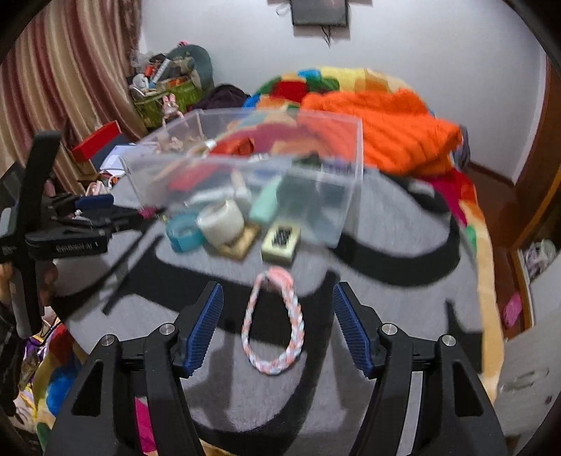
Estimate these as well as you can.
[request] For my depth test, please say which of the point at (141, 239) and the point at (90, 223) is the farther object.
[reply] The point at (141, 239)
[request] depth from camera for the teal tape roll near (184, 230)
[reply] Approximately 195 millimeters
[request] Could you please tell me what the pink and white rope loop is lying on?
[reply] A grey and black patterned cloth
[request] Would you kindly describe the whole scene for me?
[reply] A clear plastic bin holding assorted items sits on a grey and black patterned cloth, with a few small objects and a twisted loop in front of it. Behind the bin are a bright orange cloth and a multicoloured one, with a curtain and a pale wall in the background. Black gripper parts are visible at the edges of the photo.
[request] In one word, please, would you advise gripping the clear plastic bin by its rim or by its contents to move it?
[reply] Rim
